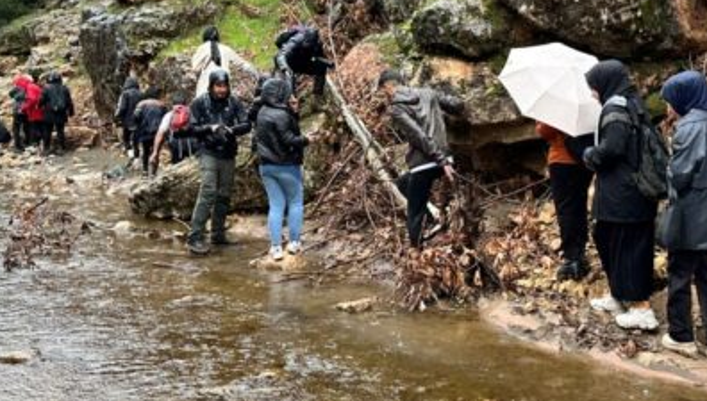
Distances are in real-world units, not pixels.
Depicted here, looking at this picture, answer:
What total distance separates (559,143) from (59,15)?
967 inches

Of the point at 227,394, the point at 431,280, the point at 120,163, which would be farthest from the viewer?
the point at 120,163

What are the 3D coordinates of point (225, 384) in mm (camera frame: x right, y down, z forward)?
(-829, 1206, 5474)

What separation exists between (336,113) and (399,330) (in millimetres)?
4707

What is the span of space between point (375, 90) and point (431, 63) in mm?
937

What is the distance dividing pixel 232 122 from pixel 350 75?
2.11m

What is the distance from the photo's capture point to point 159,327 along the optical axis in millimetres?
6758

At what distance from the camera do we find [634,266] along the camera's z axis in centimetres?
613

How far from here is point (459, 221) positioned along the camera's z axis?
295 inches

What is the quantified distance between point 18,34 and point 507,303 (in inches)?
1019

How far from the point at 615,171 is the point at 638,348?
1341mm

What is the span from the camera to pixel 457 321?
6.75 m

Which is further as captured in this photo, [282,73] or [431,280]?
[282,73]

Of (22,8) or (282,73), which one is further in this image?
(22,8)

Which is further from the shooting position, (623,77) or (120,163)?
(120,163)

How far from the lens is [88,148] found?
63.6ft

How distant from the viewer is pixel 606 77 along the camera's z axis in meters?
6.16

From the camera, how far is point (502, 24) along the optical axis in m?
8.99

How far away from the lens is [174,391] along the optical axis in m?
5.37

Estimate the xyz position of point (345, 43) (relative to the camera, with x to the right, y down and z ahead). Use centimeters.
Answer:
(-12, -265, 1335)

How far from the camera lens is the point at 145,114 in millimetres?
14131

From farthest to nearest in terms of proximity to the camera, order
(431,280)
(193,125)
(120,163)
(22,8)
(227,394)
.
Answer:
(22,8)
(120,163)
(193,125)
(431,280)
(227,394)

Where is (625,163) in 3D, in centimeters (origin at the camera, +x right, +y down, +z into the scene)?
(211, -29, 602)
